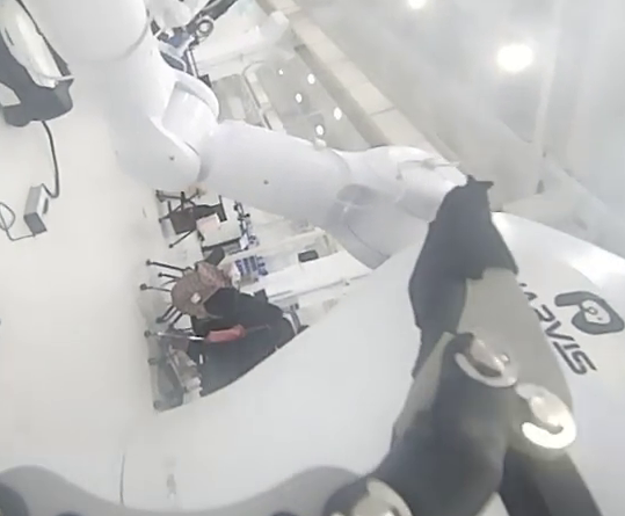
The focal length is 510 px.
The z-distance from the camera to the spot at pixel (41, 205) is 2.46 m.
In camera coordinates, the spot at pixel (64, 135) has a depth of 3.17 m.
The image puts the spot at pixel (269, 88) at a depth of 6.69 m.
